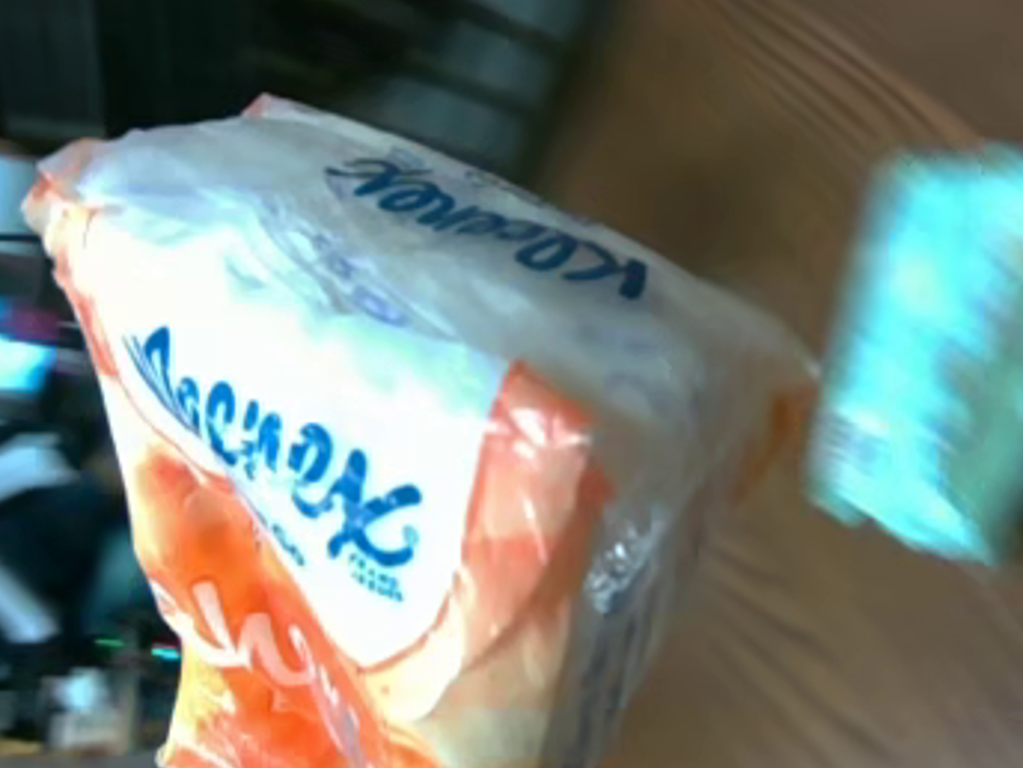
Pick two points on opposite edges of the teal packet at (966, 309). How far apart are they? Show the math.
Actual size ~ 12.0 cm
Edge pixels: (898, 535), (1017, 146)
Apparent size = sqrt((1017 - 898)**2 + (535 - 146)**2) = 407 px
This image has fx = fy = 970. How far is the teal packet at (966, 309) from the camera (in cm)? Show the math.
Depth = focal length * actual size / apparent size = 970 * 12.0 / 407 = 28.6 cm
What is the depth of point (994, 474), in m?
0.278
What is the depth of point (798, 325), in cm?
37.9
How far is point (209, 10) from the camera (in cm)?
28.7
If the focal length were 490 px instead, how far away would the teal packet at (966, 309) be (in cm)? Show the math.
Depth = focal length * actual size / apparent size = 490 * 12.0 / 407 = 14.4 cm
